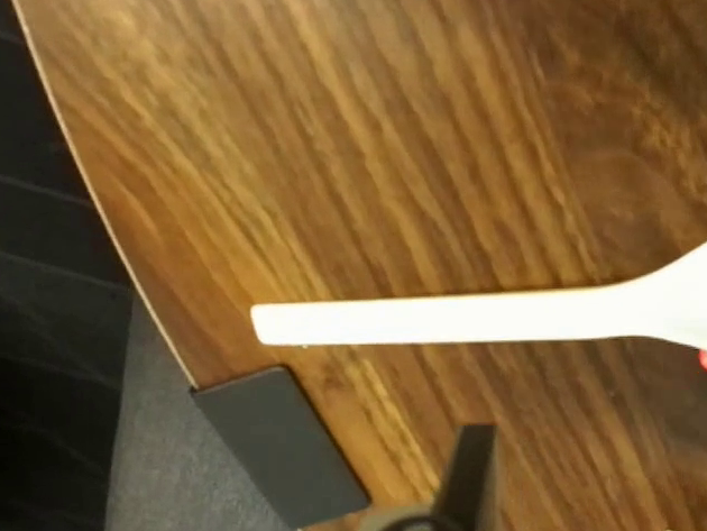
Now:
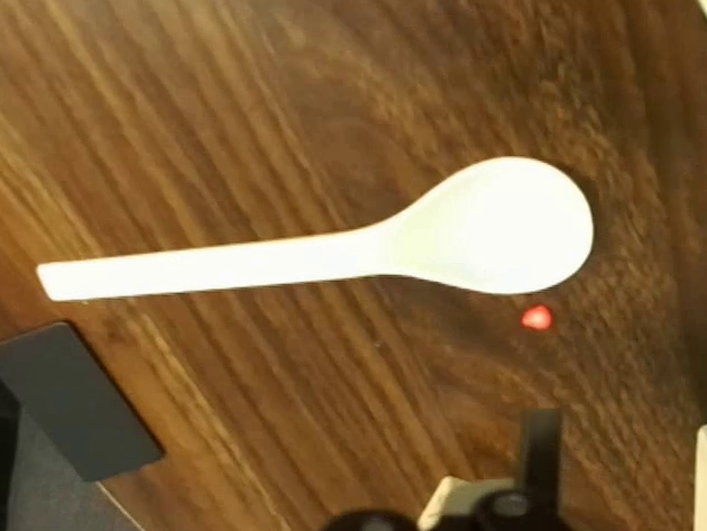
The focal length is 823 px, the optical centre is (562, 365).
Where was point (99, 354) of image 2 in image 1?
[313, 399]
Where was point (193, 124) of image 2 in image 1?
[443, 155]
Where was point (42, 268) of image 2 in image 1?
[258, 309]
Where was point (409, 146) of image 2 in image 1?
[679, 180]
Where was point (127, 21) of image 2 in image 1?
[383, 42]
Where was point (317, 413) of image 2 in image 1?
[536, 464]
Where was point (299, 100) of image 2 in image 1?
[563, 129]
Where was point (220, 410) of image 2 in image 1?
[434, 458]
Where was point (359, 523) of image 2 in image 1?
on the gripper
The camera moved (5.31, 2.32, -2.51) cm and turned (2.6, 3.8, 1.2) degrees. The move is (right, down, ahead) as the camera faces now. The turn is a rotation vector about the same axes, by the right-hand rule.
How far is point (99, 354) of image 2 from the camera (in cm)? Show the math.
Match in image 1: (313, 399)
Lens distortion: small
With the camera's turn undone = (313, 399) rotated by (-2.6, -3.8, -1.2) degrees = (252, 444)
Disparity in x = 252 − 99 = 153 px
Pixels from centre = 252 − 562 = -310 px
Depth = (focal length × move right − pixels from centre × move ahead) ÷ disparity = (823 × 5.31 − (-310) × (-2.51)) ÷ 153 = (4370.13 − 778.1) ÷ 153 = 3592.03 ÷ 153 = 23.5 cm
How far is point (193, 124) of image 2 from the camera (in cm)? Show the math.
Match in image 1: (443, 155)
Lens distortion: small
With the camera's turn undone = (443, 155) rotated by (-2.6, -3.8, -1.2) degrees = (384, 195)
Disparity in x = 384 − 193 = 191 px
Pixels from centre = 384 − 562 = -178 px
Depth = (focal length × move right − pixels from centre × move ahead) ÷ disparity = (823 × 5.31 − (-178) × (-2.51)) ÷ 191 = (4370.13 − 446.78) ÷ 191 = 3923.35 ÷ 191 = 20.5 cm
